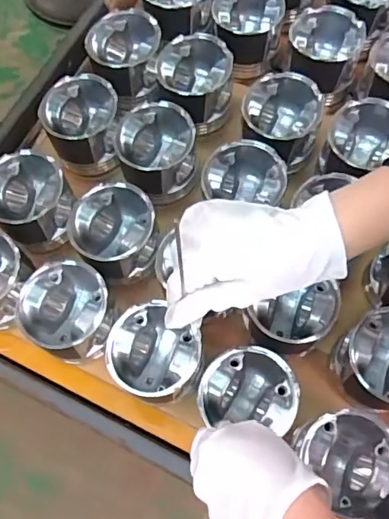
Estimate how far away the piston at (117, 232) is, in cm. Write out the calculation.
Edge pixels: (110, 183), (110, 283)
True span ≈ 11.5 cm
Apparent span = 283 - 183 = 100 px
Focal length ≈ 480 px
Depth = focal length × true span / apparent span = 480 × 11.5 / 100 = 55.2 cm
